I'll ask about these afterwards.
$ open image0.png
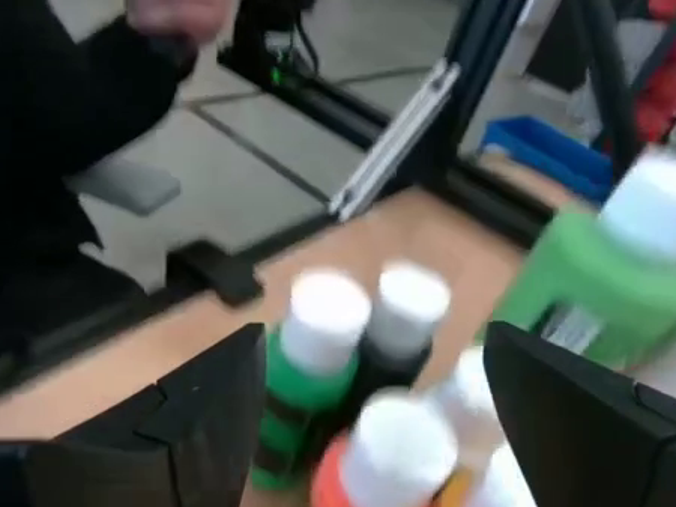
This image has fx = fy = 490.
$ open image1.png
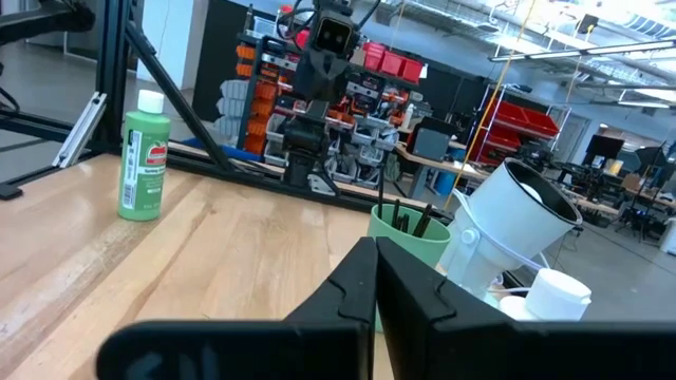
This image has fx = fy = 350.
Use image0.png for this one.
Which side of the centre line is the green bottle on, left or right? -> right
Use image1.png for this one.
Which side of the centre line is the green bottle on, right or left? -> left
